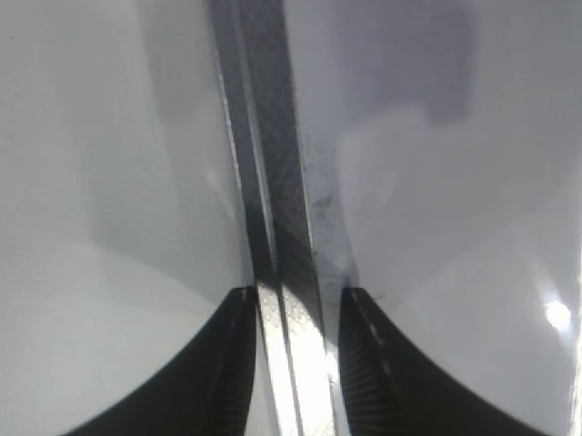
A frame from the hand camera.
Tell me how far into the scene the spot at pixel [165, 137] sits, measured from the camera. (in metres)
approximately 0.111 metres
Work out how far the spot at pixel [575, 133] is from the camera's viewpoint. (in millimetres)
approximately 126 millimetres
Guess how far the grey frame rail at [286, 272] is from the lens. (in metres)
approximately 0.122 metres
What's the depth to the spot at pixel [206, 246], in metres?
approximately 0.120 metres
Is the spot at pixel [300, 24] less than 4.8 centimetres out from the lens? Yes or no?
no
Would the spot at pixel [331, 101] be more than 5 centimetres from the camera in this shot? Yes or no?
yes
